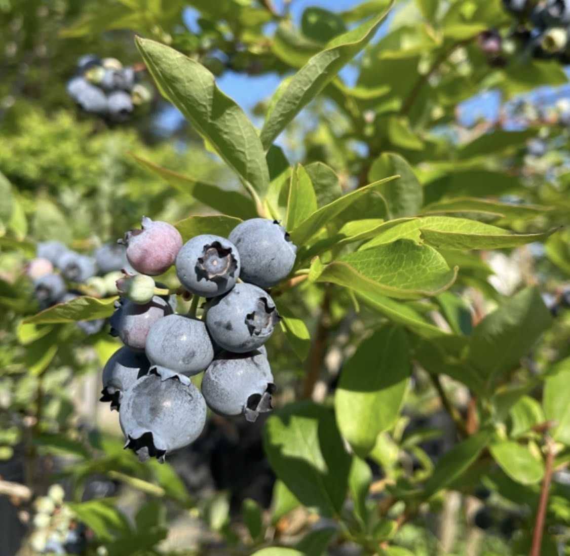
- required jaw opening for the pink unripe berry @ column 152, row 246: 1.2 cm
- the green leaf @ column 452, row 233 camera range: 16.9 cm
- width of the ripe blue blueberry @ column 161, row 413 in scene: 1.6 cm
